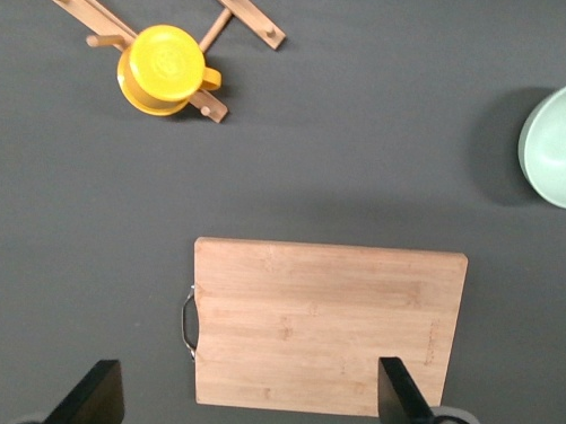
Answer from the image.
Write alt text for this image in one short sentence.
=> A top-down view of kitchen items spread out on a plain gray surface.
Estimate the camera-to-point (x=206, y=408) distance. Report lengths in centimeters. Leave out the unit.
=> 60.7
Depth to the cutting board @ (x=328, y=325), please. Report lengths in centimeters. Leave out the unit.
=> 55.4
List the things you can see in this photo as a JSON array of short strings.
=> ["yellow mug", "wooden rack with pegs", "wooden cutting board with metal handle", "pale green bowl", "dark gripper fingers", "gray surface"]
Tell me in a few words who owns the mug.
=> Can't tell from the photo.
